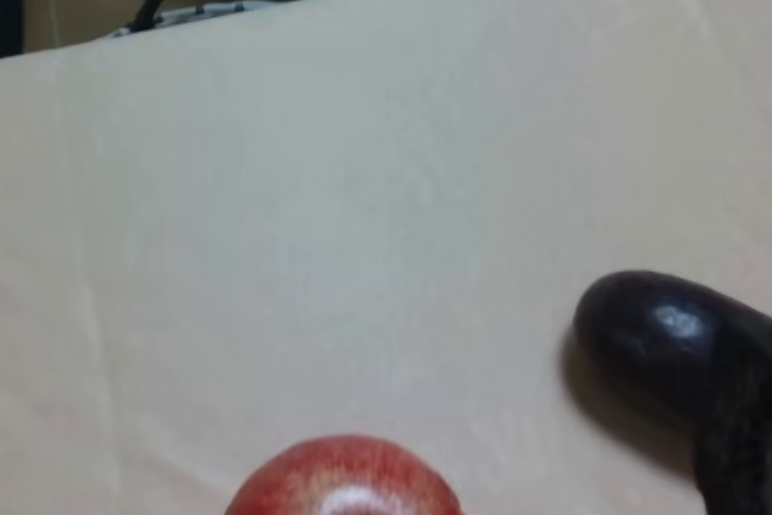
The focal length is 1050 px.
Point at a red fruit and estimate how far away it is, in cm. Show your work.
Location: (347, 491)
Edges: (237, 493), (452, 493)
Size in the image = 452 − 237 = 215 px
Real size ≈ 5.6 cm
Distance from the camera = focal length × real size / size in the image = 1050 × 5.6 / 215 = 27.3 cm
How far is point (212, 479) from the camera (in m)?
0.334
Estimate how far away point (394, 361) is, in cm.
35.5
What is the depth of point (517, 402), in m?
0.350
